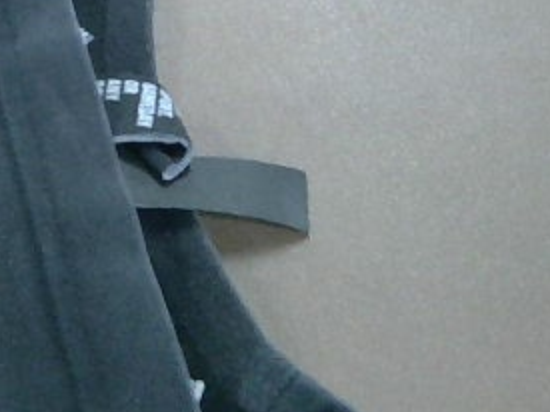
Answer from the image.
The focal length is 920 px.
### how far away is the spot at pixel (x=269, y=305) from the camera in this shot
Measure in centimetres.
21.0

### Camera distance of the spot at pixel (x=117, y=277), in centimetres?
19.6

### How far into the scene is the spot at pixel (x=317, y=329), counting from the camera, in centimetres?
20.8

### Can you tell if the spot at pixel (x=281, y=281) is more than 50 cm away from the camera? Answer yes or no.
No

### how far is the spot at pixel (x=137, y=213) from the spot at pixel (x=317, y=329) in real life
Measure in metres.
0.047

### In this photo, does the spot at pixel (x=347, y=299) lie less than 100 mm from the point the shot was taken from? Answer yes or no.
No

